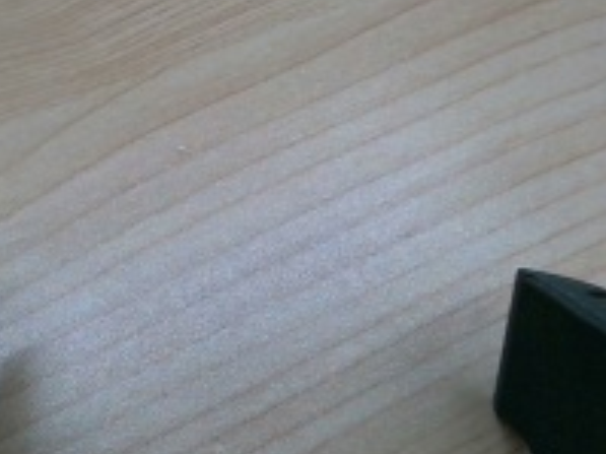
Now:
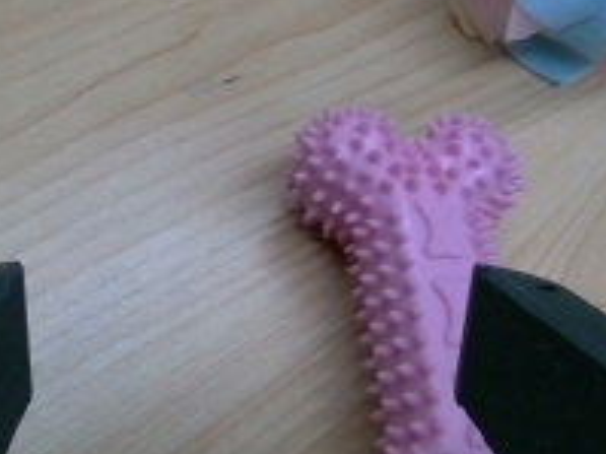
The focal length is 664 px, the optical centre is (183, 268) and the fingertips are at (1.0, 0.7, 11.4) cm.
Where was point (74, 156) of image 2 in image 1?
[460, 55]
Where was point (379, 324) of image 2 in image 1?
out of view
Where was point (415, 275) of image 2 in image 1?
out of view
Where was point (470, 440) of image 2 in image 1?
out of view
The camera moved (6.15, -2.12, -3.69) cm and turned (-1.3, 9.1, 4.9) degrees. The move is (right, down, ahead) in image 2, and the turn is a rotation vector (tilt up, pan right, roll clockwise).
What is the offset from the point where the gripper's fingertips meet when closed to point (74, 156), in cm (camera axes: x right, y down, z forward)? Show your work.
In image 1: (460, 55)
Lens distortion: small
Without the rotation = (460, 55) rotated by (1.3, -9.1, -4.9) degrees = (326, 32)
Parallax in x = 326 - 74 = 252 px
Pixels from centre = 326 - 183 = 143 px
Depth = (focal length × move right - pixels from centre × move ahead) / parallax = (664 × 6.15 - 143 × (-3.69)) / 252 = (4083.6 - (-527.67)) / 252 = 4611.27 / 252 = 18.3 cm
Right of the camera = (x - centre x) × depth / focal length = (74 - 183) × 18.3 / 664 = -3.0 cm
Down from the camera = (y - centre y) × depth / focal length = (156 - 268) × 18.3 / 664 = -3.1 cm
Offset = (right, down, depth) - fingertips = (-3.0, -3.1, 18.3) - (1.0, 0.7, 11.4) = (-4.0, -3.8, 6.9) cm
Between the fingers? no
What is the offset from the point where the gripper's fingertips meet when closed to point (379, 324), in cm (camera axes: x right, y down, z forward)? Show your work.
In image 1: out of view, so can't triangulate
Estimated depth ≈ 14.6 cm
Right of the camera = (x - centre x) × depth / focal length = (379 - 183) × 14.6 / 664 = 4.3 cm
Down from the camera = (y - centre y) × depth / focal length = (324 - 268) × 14.6 / 664 = 1.2 cm
Offset = (right, down, depth) - fingertips = (4.3, 1.2, 14.6) - (1.0, 0.7, 11.4) = (3.3, 0.5, 3.2) cm
Between the fingers? no
